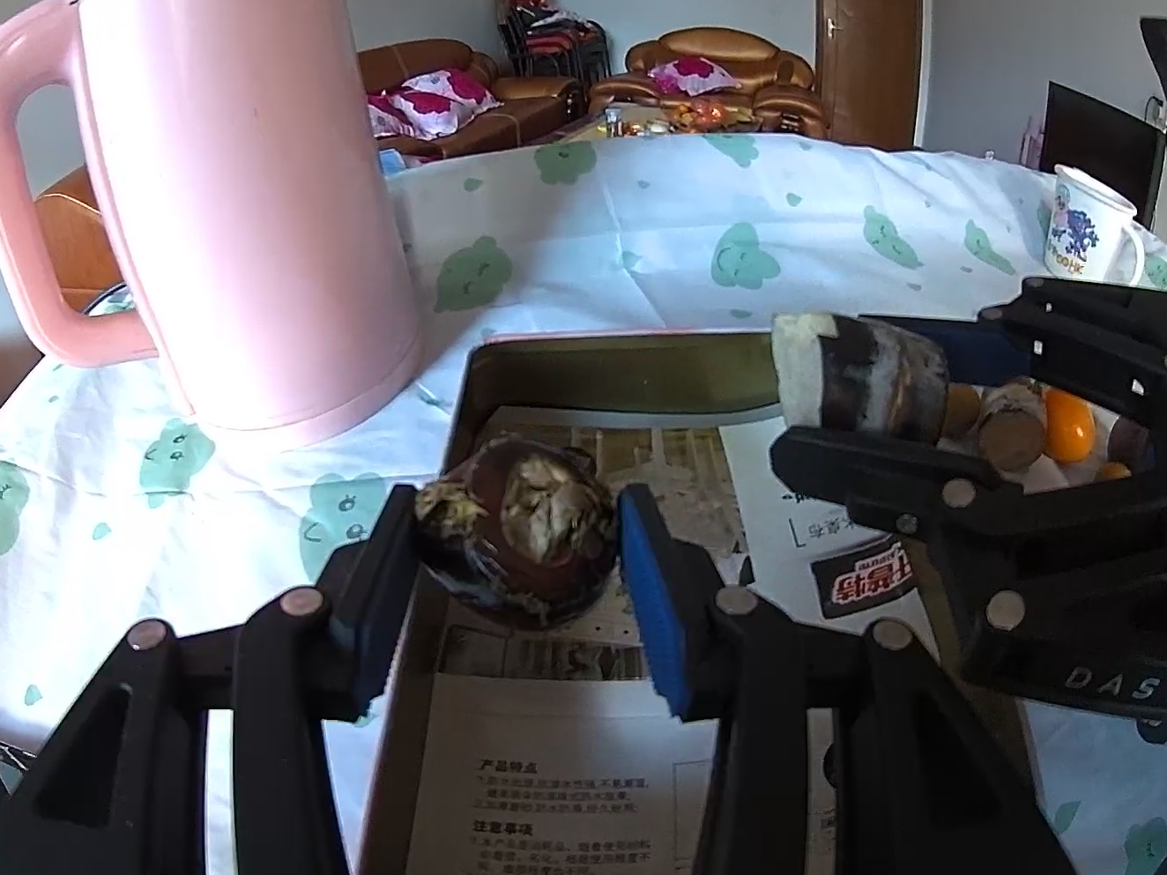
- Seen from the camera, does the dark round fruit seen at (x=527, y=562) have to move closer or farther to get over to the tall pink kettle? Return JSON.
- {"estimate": "farther"}
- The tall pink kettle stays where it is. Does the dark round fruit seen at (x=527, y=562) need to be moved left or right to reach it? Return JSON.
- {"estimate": "left"}
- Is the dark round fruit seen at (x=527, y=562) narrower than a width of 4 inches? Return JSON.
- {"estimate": true}
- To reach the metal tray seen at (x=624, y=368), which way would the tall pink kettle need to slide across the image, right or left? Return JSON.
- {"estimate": "right"}
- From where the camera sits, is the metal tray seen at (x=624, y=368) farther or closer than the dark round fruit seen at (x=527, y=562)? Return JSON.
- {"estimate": "farther"}
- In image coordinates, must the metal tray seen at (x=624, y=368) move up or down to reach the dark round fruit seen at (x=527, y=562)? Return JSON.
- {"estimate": "down"}
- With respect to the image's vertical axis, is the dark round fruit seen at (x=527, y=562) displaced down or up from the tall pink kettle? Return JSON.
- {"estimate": "down"}
